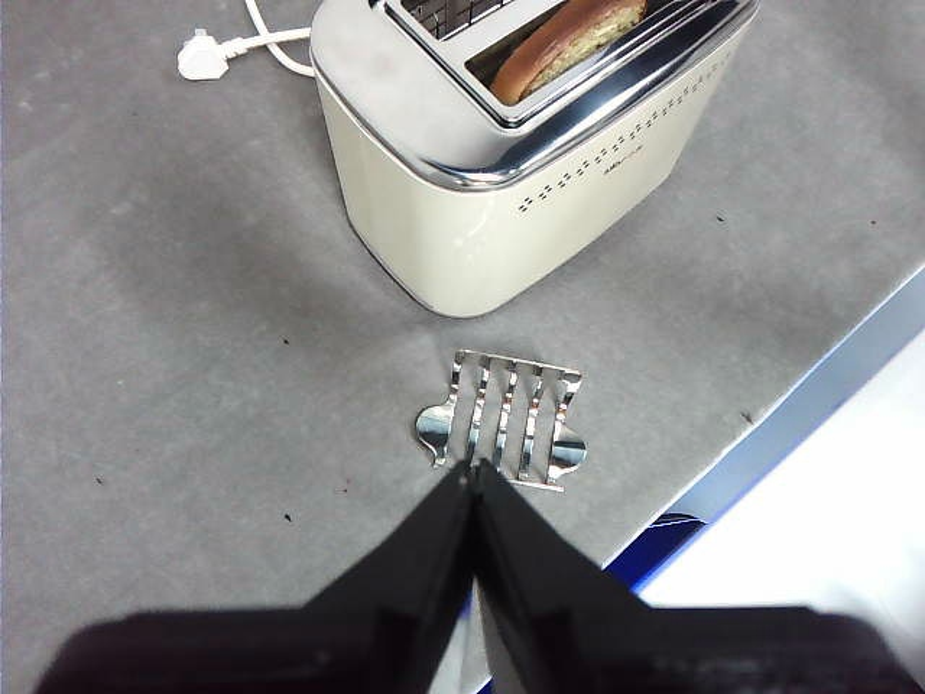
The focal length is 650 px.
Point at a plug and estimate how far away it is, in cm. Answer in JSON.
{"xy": [200, 58], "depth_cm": 53.3}
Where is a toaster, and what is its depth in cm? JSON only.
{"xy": [473, 194], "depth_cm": 32.1}
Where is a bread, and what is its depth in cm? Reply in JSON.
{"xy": [583, 28], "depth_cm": 33.3}
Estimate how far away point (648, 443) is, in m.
0.456
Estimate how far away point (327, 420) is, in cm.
45.0
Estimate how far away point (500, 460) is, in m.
0.446
